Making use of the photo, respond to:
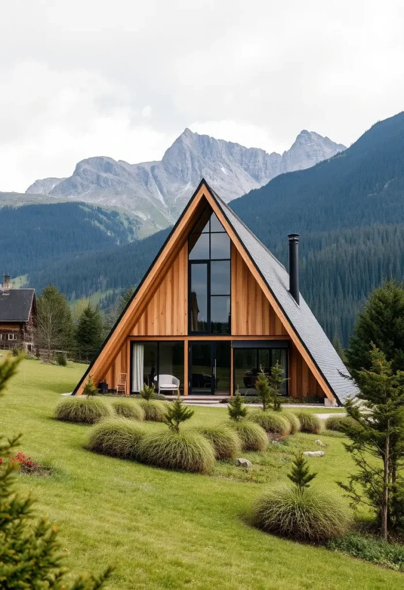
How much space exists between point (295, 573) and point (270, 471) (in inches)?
165

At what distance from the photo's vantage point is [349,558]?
6.34m

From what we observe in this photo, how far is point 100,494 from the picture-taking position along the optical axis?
703 centimetres

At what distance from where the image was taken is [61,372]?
95.2 ft

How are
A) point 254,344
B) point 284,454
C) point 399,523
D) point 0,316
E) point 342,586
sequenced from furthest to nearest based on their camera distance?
1. point 0,316
2. point 254,344
3. point 284,454
4. point 399,523
5. point 342,586

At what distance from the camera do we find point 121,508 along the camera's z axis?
6.64 meters

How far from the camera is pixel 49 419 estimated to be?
38.2 ft

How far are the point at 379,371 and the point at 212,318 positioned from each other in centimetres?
1377

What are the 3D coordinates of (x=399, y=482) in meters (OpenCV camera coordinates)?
(2.70, 2.57, 7.29)

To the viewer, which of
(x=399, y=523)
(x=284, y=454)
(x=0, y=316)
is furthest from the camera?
(x=0, y=316)

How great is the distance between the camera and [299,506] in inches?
275

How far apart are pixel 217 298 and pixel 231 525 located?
1478 cm

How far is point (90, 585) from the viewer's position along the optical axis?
208cm

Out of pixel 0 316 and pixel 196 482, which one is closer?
pixel 196 482

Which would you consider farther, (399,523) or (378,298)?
(378,298)

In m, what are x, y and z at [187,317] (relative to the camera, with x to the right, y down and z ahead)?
(-0.58, 0.89, 21.31)

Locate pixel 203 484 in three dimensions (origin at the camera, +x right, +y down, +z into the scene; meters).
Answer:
(0.02, 2.99, 8.38)

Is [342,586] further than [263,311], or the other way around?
[263,311]

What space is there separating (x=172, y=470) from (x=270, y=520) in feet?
8.34

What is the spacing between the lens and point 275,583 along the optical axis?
17.1 feet

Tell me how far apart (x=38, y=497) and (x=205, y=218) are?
54.7ft

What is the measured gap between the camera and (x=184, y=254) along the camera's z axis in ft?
70.9

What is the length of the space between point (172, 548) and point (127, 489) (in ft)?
6.73
